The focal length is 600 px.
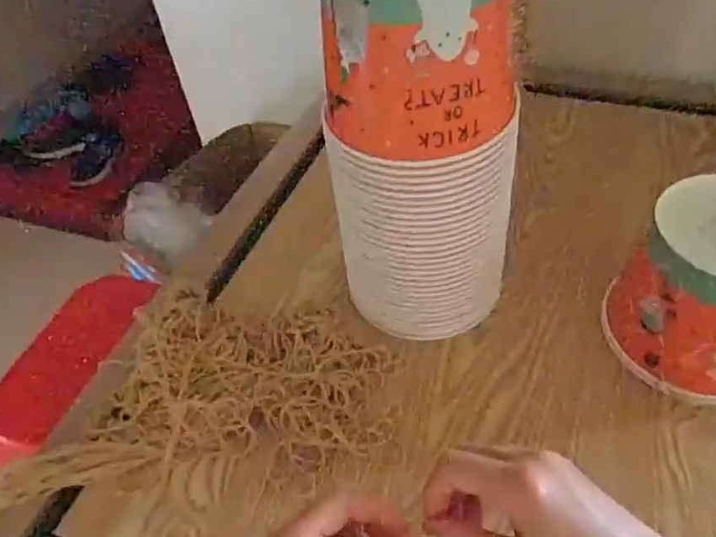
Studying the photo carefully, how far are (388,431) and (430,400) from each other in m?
0.051

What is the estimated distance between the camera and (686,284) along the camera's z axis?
486mm

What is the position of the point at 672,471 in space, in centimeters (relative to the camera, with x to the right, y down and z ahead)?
(26.3, 16.9, 50.8)

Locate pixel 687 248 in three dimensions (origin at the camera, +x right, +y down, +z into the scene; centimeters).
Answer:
(26.9, -1.7, 48.7)

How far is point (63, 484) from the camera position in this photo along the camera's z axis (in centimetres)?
55.4

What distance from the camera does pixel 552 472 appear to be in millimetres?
312

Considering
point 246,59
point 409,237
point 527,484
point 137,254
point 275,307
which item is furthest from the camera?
point 246,59

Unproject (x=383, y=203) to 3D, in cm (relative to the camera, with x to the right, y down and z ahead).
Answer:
(2.3, -5.6, 52.0)

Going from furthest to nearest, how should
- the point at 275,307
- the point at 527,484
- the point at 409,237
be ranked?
the point at 275,307
the point at 409,237
the point at 527,484

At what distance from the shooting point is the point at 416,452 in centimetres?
54.3

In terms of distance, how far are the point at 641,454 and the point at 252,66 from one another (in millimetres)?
1082

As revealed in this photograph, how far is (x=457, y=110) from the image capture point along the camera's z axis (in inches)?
16.73

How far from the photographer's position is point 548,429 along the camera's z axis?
0.546 metres

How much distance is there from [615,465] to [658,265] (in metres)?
0.174

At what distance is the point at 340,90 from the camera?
0.447 m

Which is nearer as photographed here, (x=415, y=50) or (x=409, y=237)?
(x=415, y=50)

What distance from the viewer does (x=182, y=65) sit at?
1.302 m

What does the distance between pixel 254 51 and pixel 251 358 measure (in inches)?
34.54

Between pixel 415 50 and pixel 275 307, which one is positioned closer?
pixel 415 50

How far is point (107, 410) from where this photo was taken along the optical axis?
0.597m

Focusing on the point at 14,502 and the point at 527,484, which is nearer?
the point at 527,484

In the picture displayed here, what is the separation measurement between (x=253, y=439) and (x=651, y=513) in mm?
339

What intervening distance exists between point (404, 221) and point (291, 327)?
0.173m
